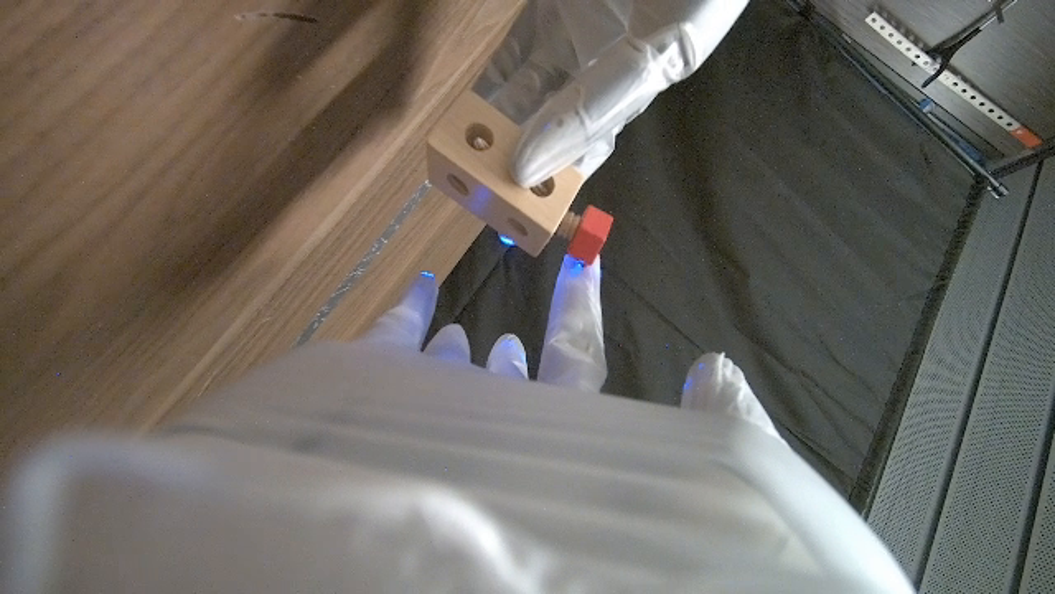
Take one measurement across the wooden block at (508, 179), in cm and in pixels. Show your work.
Real size ≈ 5.2 cm
Opposite edges: (436, 126), (561, 218)
Size in the image = √((561 - 436)² + (218 - 126)²) = 155 px
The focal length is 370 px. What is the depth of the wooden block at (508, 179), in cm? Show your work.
Distance from the camera = focal length · real size / size in the image = 370 · 5.2 / 155 = 12.4 cm
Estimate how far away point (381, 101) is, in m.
0.23
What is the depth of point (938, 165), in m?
0.86
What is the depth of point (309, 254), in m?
0.26
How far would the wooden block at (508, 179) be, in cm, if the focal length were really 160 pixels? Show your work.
Distance from the camera = focal length · real size / size in the image = 160 · 5.2 / 155 = 5.4 cm
